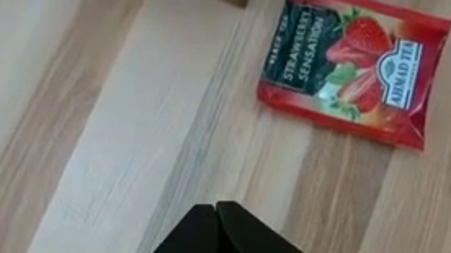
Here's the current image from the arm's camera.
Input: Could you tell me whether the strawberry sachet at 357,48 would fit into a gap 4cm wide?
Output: No.
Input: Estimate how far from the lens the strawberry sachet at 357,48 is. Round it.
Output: 24cm.
